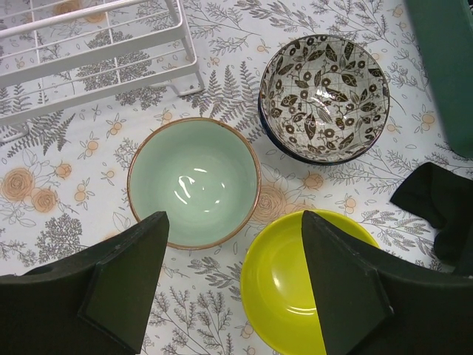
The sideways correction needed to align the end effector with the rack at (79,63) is 13.3 cm to the left.
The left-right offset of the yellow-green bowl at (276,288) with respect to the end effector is 3.9 cm to the right.
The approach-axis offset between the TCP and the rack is 15.2 cm.
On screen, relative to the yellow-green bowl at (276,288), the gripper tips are higher.
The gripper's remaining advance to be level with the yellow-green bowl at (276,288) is 1.6 cm.
